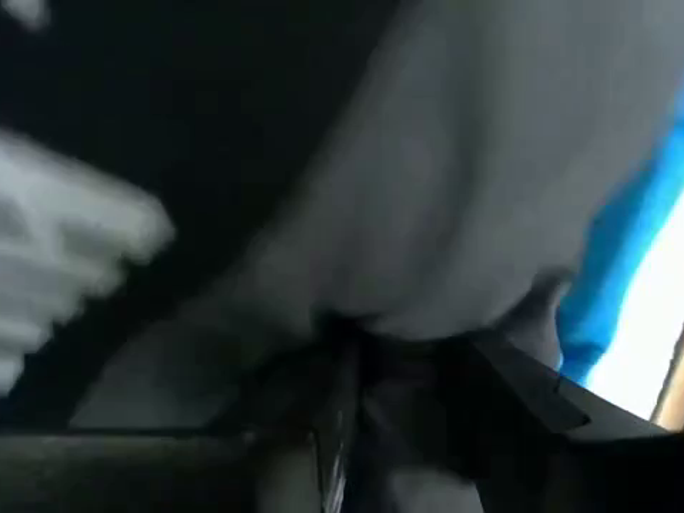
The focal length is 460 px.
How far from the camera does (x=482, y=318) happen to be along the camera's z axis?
9.5 centimetres

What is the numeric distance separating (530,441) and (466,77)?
0.201 ft

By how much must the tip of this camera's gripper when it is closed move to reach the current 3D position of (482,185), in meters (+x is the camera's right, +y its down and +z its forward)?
(0.012, -0.032, -0.024)

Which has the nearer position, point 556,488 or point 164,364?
point 556,488

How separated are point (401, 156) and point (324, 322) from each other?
3.6 centimetres

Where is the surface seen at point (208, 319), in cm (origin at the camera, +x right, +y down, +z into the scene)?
(-2.8, 1.3, 9.8)

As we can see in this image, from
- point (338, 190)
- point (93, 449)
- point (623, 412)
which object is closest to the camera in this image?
point (93, 449)

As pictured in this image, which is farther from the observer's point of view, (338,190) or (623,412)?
(338,190)

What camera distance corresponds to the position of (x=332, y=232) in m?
0.09

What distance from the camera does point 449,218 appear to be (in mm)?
85

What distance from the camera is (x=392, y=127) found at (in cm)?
8.5

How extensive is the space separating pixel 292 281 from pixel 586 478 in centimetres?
5.8

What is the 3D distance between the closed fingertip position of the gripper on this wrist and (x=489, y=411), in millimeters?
29

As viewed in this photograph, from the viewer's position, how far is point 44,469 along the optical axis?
0.04m

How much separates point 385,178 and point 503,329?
0.04 metres

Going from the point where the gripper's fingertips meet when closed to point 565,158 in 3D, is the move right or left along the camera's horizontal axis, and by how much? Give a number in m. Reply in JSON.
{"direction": "right", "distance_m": 0.029}

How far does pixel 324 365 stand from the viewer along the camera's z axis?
7.8 centimetres

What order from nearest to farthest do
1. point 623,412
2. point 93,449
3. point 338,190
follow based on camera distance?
point 93,449, point 623,412, point 338,190

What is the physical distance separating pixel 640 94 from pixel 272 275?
0.257 ft

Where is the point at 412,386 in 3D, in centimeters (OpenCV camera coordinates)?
(1.5, 2.8, 9.9)

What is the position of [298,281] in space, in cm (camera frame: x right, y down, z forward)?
(-0.8, 0.5, 9.1)

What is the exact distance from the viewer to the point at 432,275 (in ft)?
0.29

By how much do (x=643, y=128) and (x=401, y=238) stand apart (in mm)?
53

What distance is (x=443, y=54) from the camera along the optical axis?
0.08 m

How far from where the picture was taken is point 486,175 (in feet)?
0.28

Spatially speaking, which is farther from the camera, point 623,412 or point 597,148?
point 597,148
